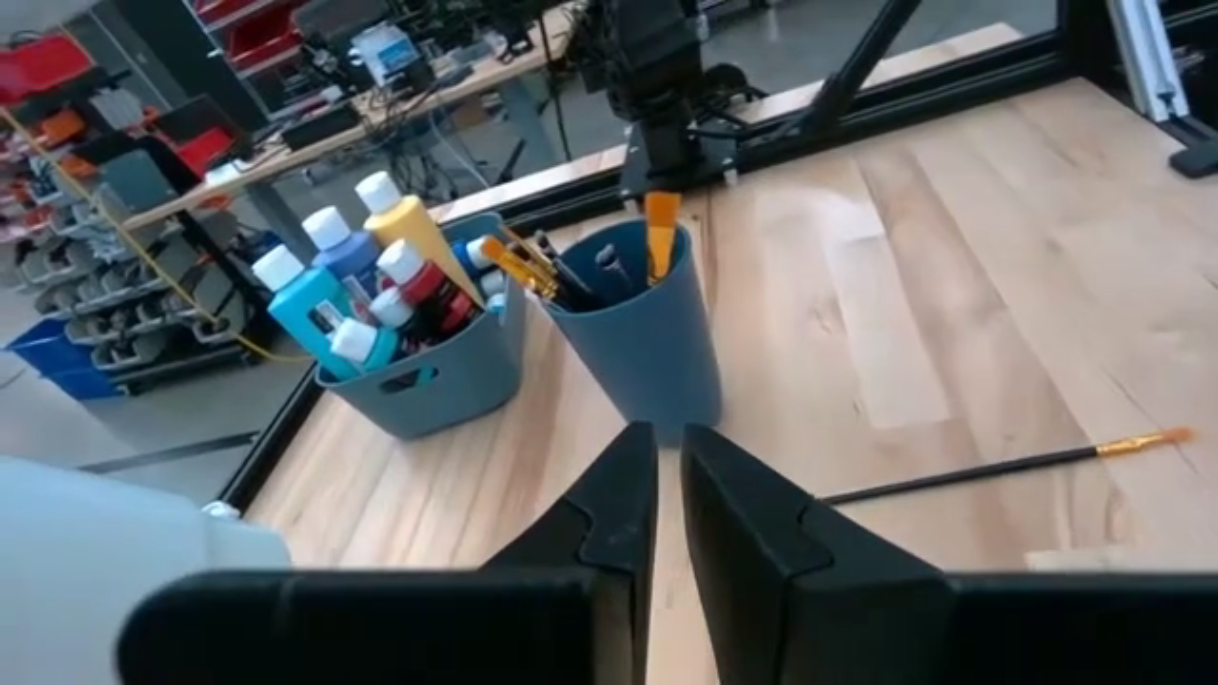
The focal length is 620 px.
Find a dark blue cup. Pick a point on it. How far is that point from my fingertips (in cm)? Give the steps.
Where the fingertips would meet: pixel (671, 455), depth ≈ 11.0 cm
Dark blue cup: pixel (640, 341), depth ≈ 31.3 cm
Forward = object depth − fingertip depth = 31.3 − 11.0 = 20.3 cm
Right of the fingertips ≈ 0.3 cm
Down from the fingertips ≈ -2.2 cm
Distance = √(forward² + right² + down²) = √(20.3² + 0.3² + (-2.2)²) = 20.4 cm
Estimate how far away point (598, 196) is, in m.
0.674
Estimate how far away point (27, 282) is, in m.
2.630
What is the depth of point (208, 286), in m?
2.667
